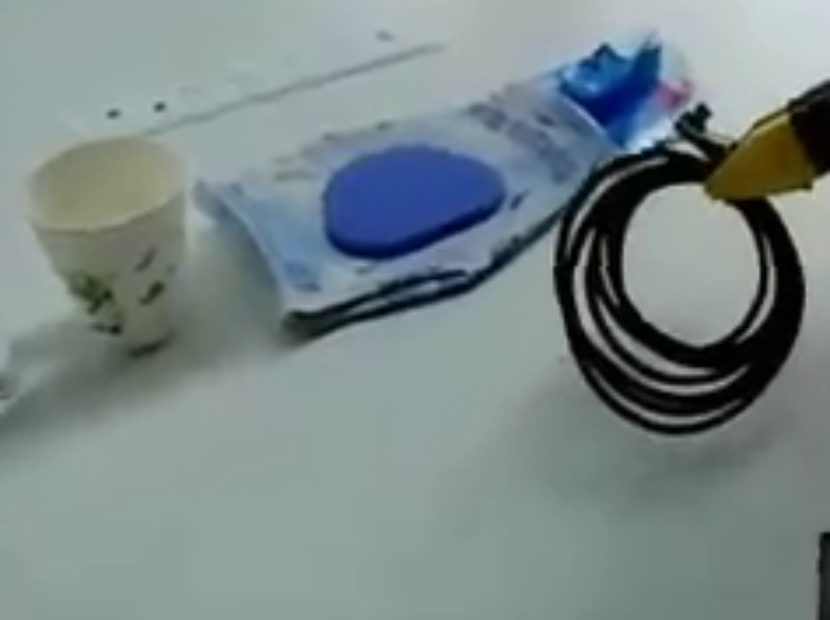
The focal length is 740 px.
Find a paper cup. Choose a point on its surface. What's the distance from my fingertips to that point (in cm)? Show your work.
Where the fingertips would meet: at (366, 522), depth ≈ 12.4 cm
Paper cup: at (106, 194), depth ≈ 31.9 cm
Ahead = object depth − fingertip depth = 31.9 − 12.4 = 19.5 cm
Right of the fingertips ≈ -12.1 cm
Down from the fingertips ≈ -6.9 cm
Distance = √(ahead² + right² + down²) = √(19.5² + (-12.1)² + (-6.9)²) = 24.0 cm
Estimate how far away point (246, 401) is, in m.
0.31
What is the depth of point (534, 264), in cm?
38.4
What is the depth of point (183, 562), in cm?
25.3
